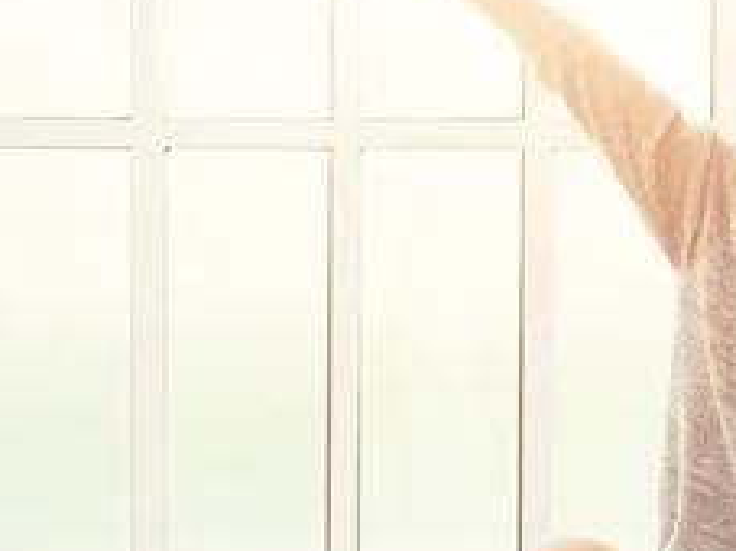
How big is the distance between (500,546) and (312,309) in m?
0.44

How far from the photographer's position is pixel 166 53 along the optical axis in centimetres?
200

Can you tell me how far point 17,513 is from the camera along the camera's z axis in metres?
2.12

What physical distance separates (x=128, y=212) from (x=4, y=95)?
0.76ft

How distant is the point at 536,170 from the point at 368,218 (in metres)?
0.25

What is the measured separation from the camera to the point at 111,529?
2.13 meters

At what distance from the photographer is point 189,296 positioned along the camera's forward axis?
2.07 metres

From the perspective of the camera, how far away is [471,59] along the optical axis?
2022 mm

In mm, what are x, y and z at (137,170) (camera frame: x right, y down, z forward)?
(-307, -142, 1981)

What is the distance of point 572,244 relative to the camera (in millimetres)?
2042

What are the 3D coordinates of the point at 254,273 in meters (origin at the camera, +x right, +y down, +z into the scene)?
(-0.16, 0.00, 2.07)

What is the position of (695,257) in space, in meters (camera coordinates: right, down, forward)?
(0.39, -0.02, 1.67)

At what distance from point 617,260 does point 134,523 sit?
29.9 inches

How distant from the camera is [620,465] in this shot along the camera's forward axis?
2058 mm

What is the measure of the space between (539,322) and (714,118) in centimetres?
37

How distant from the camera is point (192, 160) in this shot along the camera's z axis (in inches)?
80.9

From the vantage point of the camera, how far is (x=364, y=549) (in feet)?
6.86

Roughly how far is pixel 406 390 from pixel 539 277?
0.86 feet
